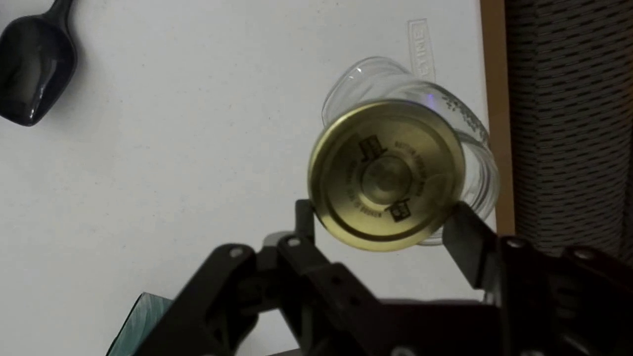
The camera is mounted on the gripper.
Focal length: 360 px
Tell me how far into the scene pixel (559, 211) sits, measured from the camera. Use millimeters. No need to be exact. Around 453 millimetres
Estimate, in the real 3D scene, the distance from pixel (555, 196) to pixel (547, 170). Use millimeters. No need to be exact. Around 38 millimetres
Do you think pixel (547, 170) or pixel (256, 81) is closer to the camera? Pixel (256, 81)
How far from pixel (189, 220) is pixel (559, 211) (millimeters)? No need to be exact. Around 442 millimetres
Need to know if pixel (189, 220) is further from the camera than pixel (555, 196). No
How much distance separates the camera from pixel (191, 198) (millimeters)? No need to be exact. Around 362 millimetres
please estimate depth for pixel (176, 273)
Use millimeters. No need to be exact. Around 401 millimetres
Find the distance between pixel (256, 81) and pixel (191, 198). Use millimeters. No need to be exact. Around 135 millimetres
